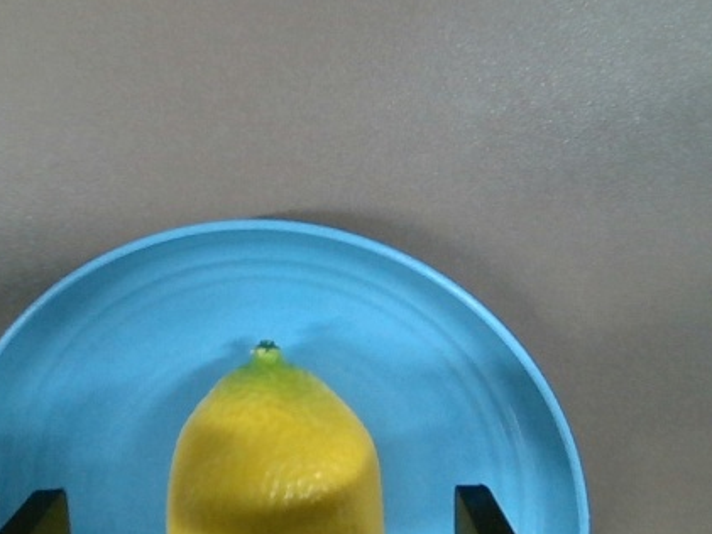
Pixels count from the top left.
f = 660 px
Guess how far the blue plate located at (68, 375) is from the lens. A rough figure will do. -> 200 mm.
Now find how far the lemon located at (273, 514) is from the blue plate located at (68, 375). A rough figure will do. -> 87 mm.
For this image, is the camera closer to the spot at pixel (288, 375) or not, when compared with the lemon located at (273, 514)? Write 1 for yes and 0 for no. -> 0
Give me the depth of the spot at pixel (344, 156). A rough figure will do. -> 209 mm.
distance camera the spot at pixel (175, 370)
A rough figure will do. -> 207 mm.
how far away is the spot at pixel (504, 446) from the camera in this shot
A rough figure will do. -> 207 mm.
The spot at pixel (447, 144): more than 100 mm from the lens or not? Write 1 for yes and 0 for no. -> 1
